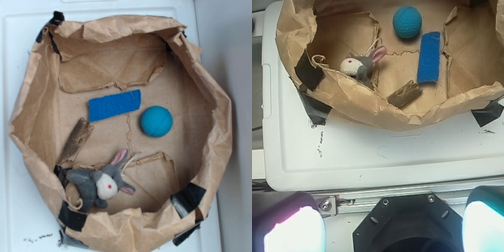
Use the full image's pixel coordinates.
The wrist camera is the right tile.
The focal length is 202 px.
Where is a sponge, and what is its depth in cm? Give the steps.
Position in the image: (429, 57)
Edges: (427, 82), (431, 32)
Apparent size = sqrt((431 - 427)**2 + (82 - 32)**2) = 50 px
True size ~ 7.1 cm
Depth = focal length * true size / apparent size = 202 * 7.1 / 50 = 28.7 cm
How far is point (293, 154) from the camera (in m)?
0.290
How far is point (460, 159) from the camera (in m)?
0.282
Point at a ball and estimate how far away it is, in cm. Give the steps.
Position in the image: (408, 22)
Edges: (407, 6), (407, 39)
Apparent size = 39 - 6 = 33 px
True size ~ 4.2 cm
Depth = focal length * true size / apparent size = 202 * 4.2 / 33 = 25.7 cm
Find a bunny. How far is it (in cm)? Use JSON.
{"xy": [359, 65], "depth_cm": 24.3}
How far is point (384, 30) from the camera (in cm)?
29.7
